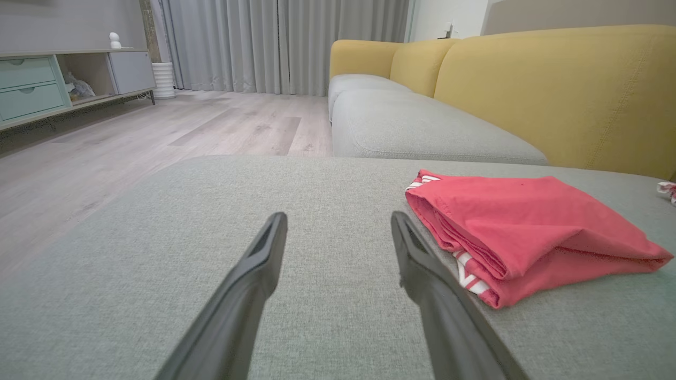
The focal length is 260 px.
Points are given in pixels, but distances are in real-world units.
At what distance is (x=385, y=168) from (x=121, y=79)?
8.567 ft

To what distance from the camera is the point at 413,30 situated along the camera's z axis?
2998mm

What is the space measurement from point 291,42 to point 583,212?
3.689m

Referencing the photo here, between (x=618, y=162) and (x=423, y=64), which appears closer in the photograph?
(x=618, y=162)

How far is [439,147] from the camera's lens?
0.664 meters

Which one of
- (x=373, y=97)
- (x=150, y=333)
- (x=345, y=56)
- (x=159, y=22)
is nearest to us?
(x=150, y=333)

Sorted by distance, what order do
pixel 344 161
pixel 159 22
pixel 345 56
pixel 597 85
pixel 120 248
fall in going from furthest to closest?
pixel 159 22
pixel 345 56
pixel 597 85
pixel 344 161
pixel 120 248

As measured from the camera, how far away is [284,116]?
239.6 cm

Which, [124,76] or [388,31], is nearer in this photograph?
[124,76]

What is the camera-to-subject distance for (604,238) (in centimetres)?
21.1

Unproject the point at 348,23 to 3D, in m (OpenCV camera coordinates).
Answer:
(0.136, -2.051, 3.261)

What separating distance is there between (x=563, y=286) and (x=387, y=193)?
0.195 meters

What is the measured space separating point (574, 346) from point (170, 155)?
1.677 metres

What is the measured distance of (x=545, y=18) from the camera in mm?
1157

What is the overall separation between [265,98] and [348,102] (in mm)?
2257

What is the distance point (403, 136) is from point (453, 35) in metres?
1.842

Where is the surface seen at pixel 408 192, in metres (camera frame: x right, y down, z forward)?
(0.082, 0.002, 0.303)

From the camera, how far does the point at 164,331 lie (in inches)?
6.65

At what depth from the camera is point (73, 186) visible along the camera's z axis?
3.489 ft

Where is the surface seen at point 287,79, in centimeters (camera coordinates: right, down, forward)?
(-66.1, -146.9, 350.9)

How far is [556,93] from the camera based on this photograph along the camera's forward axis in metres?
0.738

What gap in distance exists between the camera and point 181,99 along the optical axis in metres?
2.871

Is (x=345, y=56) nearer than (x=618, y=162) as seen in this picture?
No
